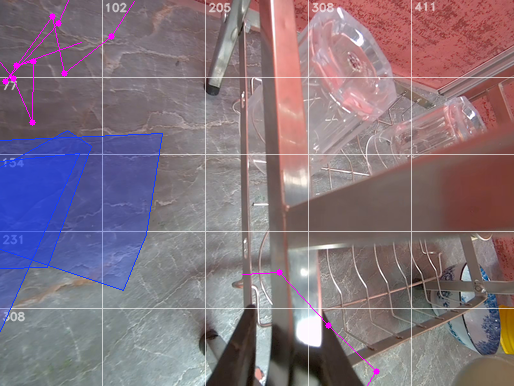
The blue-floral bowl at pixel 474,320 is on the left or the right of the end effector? Right, no doubt.
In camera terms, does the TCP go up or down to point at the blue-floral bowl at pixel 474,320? Camera frame says down.
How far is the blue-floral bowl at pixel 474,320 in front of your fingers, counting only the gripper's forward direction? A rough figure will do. Looks like 14 centimeters.
